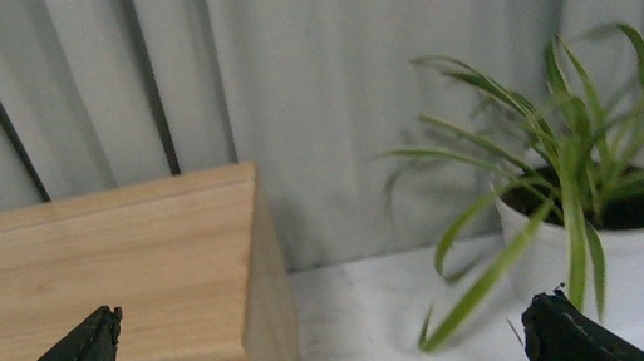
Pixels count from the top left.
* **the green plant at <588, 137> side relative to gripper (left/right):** Right.
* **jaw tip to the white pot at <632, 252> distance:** 43.6 centimeters.
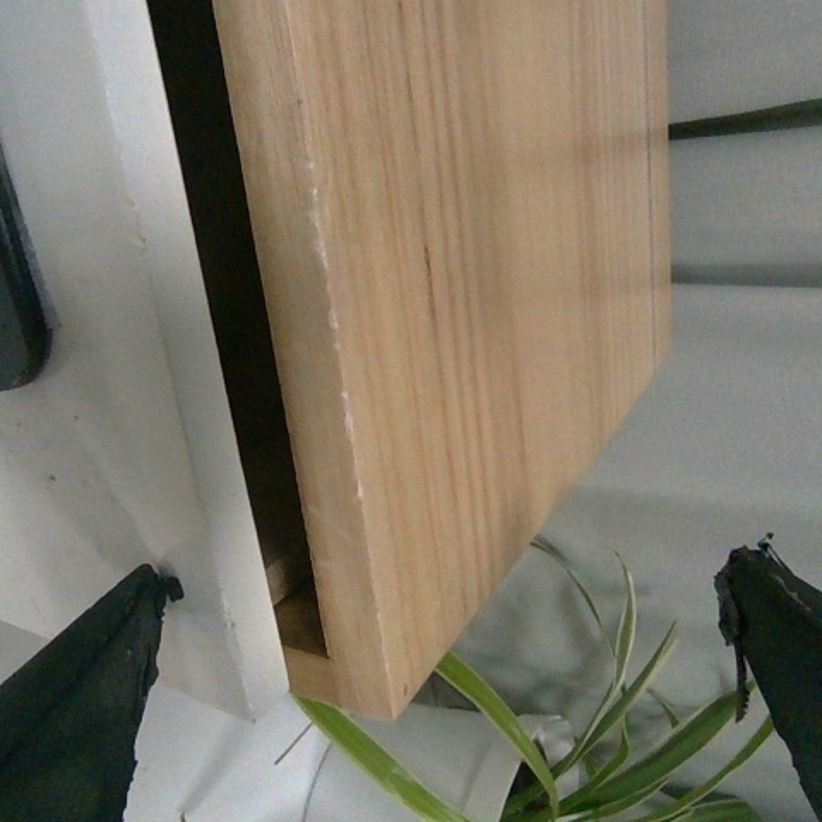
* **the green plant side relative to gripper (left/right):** Right.
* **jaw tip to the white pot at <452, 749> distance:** 36.4 centimeters.
